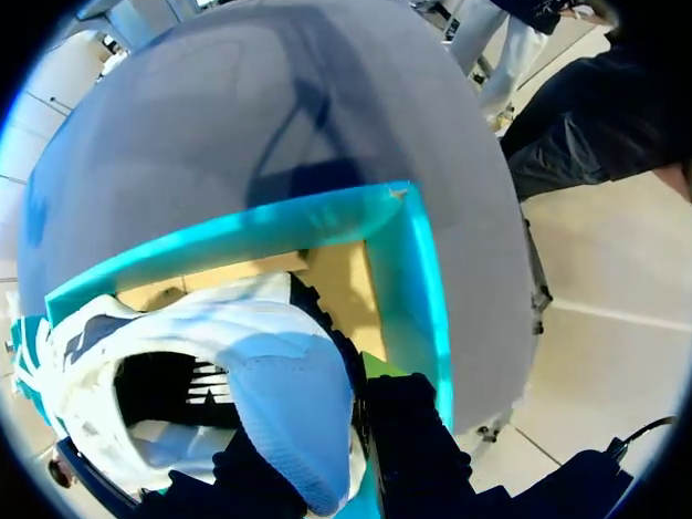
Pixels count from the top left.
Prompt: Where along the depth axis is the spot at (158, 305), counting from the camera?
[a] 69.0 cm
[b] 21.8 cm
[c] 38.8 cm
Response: b

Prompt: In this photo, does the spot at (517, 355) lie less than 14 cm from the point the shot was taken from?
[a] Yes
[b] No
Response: b

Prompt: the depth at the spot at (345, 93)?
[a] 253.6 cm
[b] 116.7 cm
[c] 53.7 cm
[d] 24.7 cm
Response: d

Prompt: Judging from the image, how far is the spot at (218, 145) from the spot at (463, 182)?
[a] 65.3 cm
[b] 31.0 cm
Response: b

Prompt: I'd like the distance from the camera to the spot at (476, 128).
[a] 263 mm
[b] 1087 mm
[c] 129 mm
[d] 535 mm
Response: a

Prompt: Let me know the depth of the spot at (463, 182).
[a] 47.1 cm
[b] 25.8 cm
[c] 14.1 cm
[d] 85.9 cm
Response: b

